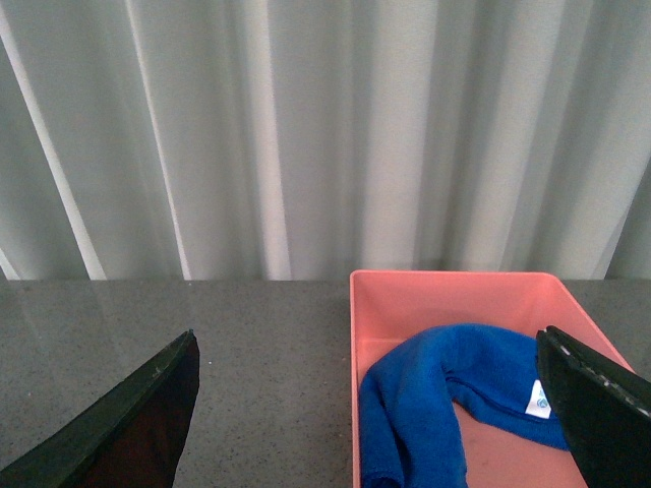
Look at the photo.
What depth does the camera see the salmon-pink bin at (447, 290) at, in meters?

It's roughly 0.502 m from the lens.

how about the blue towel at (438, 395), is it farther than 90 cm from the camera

no

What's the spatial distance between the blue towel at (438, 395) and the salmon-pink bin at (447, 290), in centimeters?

About 17.0 cm, straight-line.

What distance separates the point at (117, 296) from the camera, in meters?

Roughly 0.642 m from the viewpoint.

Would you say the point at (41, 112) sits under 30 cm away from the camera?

no

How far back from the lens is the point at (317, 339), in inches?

Depth: 21.7 in.

